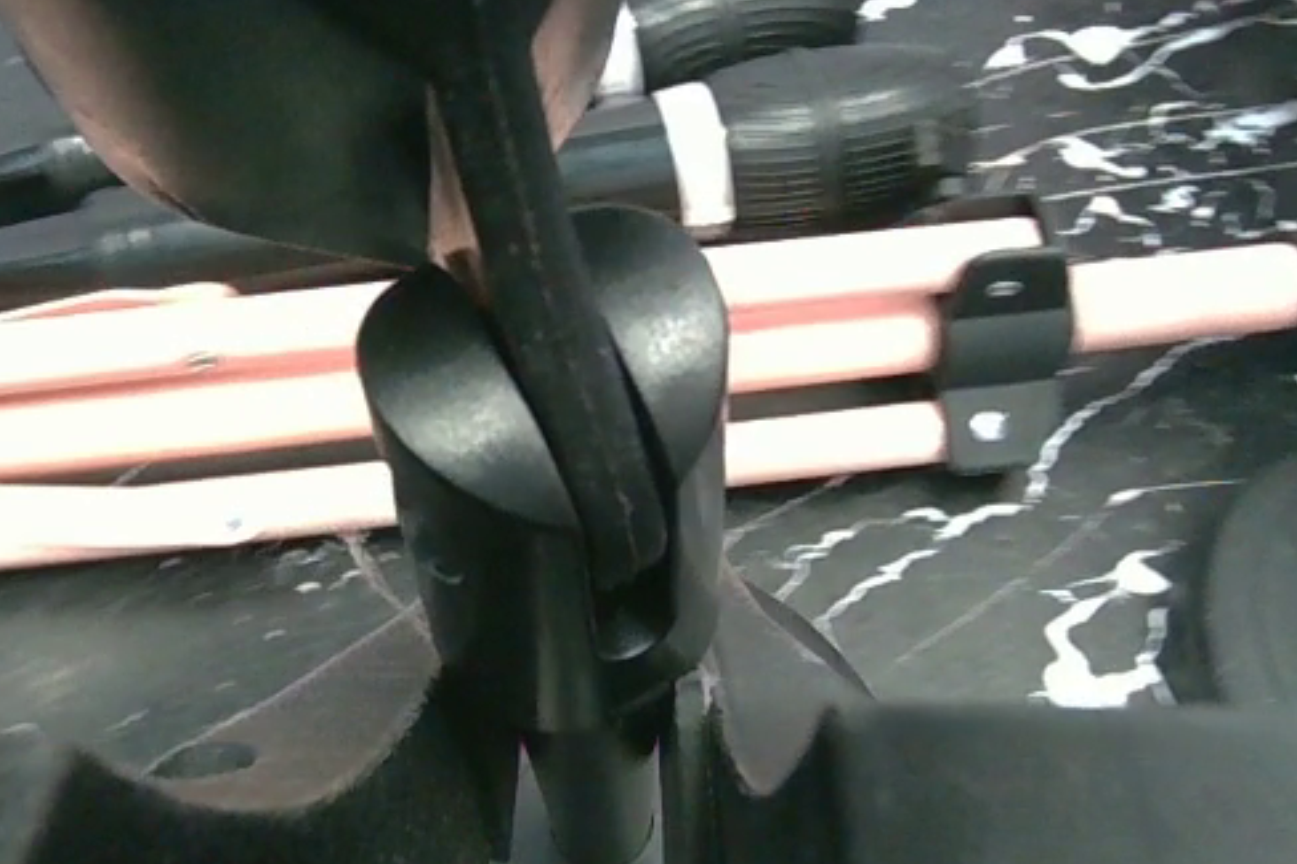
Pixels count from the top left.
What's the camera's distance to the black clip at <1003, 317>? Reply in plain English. The camera sees the black clip at <1003, 317> at a depth of 23.0 cm.
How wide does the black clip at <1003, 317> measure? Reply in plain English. The breadth of the black clip at <1003, 317> is about 2.7 cm.
